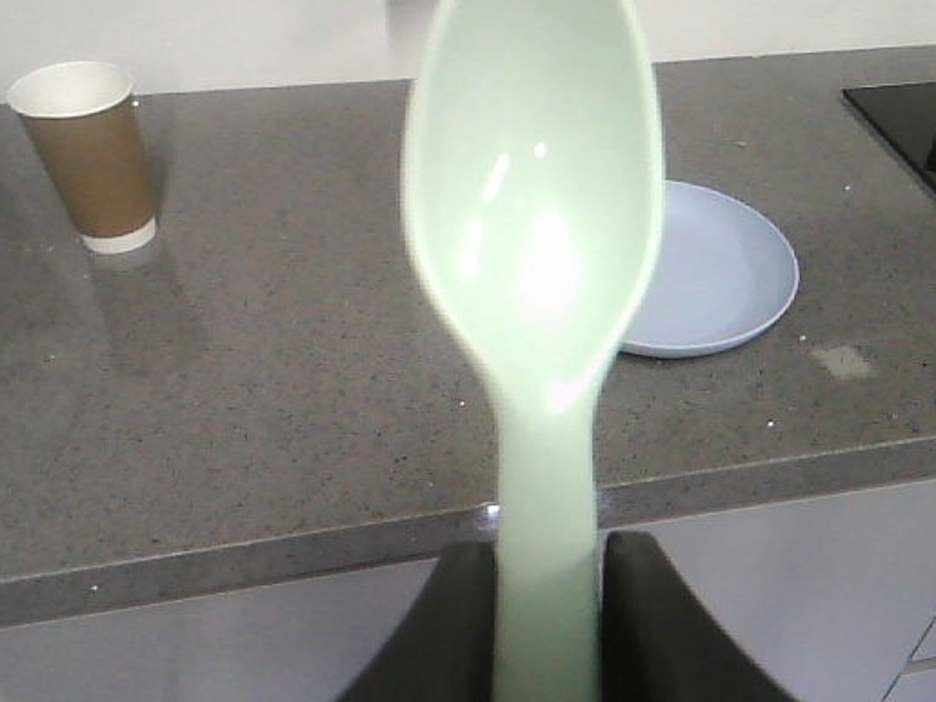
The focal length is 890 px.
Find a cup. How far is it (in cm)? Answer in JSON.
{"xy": [77, 110], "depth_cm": 70.8}
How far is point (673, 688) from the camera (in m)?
0.081
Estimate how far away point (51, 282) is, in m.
0.712
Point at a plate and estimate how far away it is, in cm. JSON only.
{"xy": [722, 284], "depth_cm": 73.5}
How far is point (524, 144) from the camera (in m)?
0.158
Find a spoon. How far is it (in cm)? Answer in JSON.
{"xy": [533, 160], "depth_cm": 15.7}
